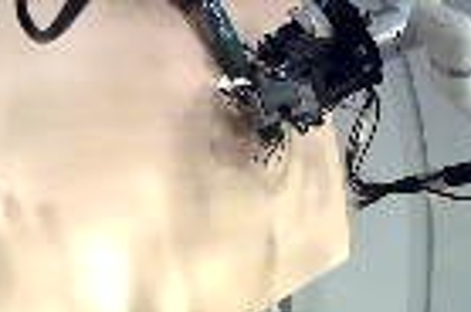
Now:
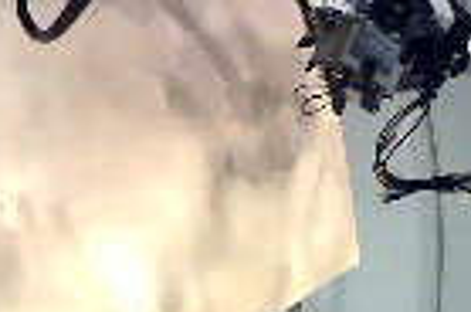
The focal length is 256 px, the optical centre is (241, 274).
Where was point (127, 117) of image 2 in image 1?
[117, 115]
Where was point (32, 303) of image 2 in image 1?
[22, 299]
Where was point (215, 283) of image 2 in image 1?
[204, 282]
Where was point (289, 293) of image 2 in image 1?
[278, 291]
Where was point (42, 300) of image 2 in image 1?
[32, 296]
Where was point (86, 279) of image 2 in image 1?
[76, 276]
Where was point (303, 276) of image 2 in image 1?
[291, 274]
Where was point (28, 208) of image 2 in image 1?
[19, 204]
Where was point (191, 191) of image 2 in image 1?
[180, 189]
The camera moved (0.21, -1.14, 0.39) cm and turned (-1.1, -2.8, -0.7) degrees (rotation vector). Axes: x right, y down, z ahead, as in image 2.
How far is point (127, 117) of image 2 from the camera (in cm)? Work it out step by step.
Match in image 1: (117, 115)
Lens distortion: too large to triangulate
Depth by eye ≈ 27.0 cm
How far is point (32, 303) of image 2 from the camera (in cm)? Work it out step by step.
Match in image 1: (22, 299)
Lens distortion: too large to triangulate
Depth by eye ≈ 22.8 cm
